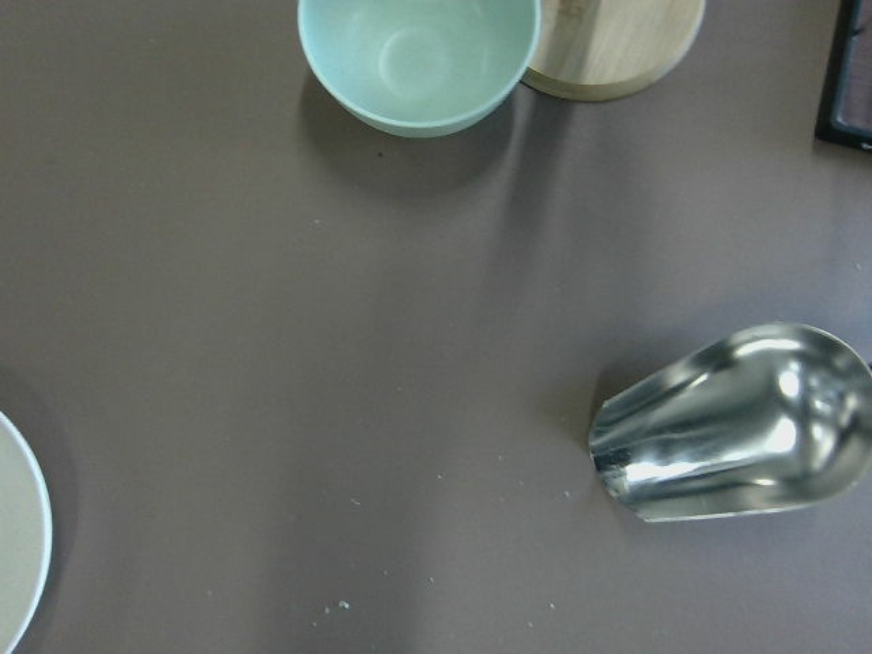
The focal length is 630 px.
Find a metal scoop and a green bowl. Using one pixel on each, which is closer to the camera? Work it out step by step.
Metal scoop: pixel (736, 424), depth ≈ 34.7 cm
Green bowl: pixel (416, 61), depth ≈ 39.6 cm
Comparison: 34.7 < 39.6
Closer: metal scoop
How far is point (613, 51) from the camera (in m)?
0.39
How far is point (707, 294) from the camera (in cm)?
38.1
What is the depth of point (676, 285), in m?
0.38
